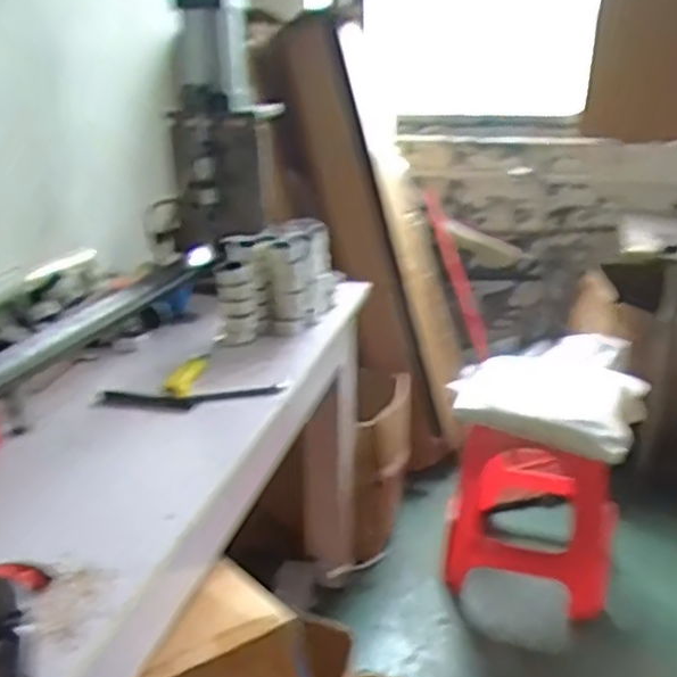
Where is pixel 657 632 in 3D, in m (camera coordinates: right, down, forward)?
(0.726, 0.669, 1.746)

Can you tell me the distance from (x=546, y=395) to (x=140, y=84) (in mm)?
1386

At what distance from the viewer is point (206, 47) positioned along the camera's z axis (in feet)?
5.397

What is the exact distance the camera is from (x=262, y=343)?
1401 mm

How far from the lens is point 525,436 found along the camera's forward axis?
1.724 m

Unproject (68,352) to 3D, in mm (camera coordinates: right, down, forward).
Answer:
(-410, 21, 1172)

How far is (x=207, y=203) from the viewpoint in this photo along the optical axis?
5.528 feet

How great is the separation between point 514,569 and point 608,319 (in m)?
1.010

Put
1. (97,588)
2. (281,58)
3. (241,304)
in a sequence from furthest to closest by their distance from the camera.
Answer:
1. (281,58)
2. (241,304)
3. (97,588)

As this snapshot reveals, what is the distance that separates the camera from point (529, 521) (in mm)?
2181

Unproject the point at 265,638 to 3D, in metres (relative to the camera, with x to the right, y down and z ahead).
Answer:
(-0.080, 0.330, 0.838)

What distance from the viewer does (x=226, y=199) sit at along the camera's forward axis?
1.725 metres

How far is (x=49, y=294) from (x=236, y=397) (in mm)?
545

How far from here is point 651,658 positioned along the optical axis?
1707mm

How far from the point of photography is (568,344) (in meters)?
2.545

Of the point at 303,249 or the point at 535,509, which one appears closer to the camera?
the point at 303,249

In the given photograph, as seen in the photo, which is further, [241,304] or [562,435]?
[562,435]

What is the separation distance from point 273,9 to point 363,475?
163.6 centimetres

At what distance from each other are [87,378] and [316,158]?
4.538ft

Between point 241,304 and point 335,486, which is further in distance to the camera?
point 335,486

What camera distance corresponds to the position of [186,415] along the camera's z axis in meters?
1.115

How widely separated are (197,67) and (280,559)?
3.675 ft

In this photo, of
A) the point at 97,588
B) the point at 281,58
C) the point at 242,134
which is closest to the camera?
the point at 97,588
